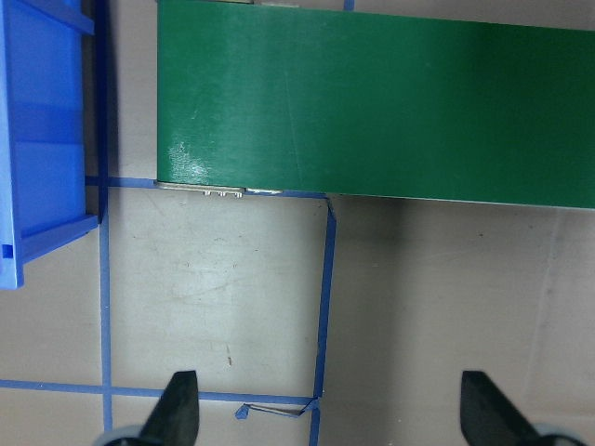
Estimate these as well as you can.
Question: whats the distance to the glossy green conveyor belt from the gripper fingers
(Unit: millimeters)
Answer: 269 mm

